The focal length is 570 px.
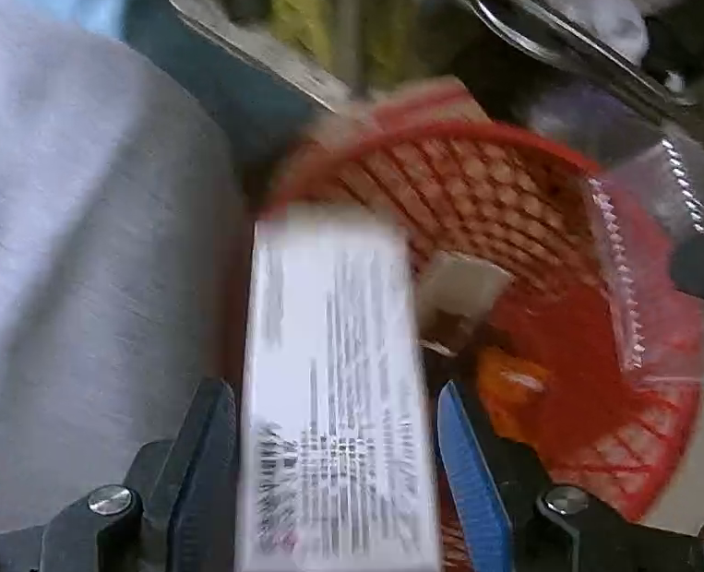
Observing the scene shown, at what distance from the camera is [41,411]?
18.9cm

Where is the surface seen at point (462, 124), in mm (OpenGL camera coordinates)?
(63, 90, -304)

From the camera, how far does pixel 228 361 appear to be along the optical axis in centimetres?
23.7

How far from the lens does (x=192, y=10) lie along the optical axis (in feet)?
2.79

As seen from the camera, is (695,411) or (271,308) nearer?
(271,308)

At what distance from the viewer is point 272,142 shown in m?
0.44

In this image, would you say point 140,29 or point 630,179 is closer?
point 630,179

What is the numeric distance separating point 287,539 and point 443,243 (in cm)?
27.8

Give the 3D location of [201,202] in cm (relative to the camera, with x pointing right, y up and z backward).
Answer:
(-6.4, 3.5, -23.5)

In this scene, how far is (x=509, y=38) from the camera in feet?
1.51

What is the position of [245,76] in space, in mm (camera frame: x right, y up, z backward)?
(-91, 180, -458)

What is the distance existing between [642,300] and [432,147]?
17.2 centimetres

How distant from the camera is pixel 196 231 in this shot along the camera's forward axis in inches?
9.00

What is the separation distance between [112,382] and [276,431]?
9.2cm

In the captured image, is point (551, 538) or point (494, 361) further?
point (494, 361)

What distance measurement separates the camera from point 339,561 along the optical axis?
11.8 cm

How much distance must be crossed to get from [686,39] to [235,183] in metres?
0.40

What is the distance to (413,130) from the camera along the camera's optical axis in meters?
0.30

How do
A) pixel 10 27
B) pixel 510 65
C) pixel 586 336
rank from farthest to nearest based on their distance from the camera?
pixel 510 65, pixel 586 336, pixel 10 27

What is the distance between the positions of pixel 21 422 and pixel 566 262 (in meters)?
0.31

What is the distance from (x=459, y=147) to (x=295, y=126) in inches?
8.15

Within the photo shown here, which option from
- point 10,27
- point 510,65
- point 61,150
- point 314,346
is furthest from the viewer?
point 510,65

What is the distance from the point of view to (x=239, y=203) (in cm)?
27.5
